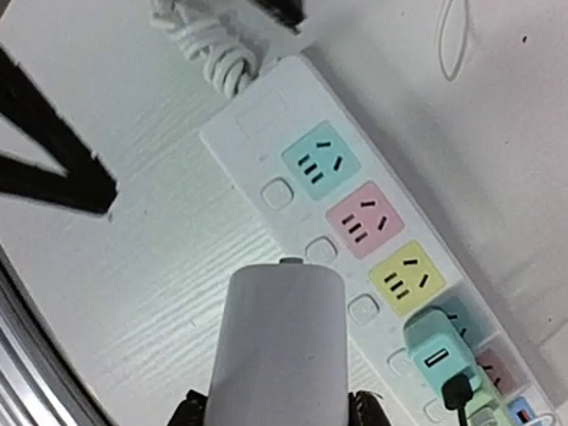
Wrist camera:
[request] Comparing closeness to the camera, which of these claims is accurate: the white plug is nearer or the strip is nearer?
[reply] The white plug is nearer.
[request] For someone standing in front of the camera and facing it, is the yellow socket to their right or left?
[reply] Left.
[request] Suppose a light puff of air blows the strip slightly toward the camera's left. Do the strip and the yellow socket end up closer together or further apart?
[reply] Further apart.
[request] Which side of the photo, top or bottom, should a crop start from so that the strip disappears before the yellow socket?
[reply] Top.
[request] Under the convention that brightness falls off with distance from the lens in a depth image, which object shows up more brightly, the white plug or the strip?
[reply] The white plug.
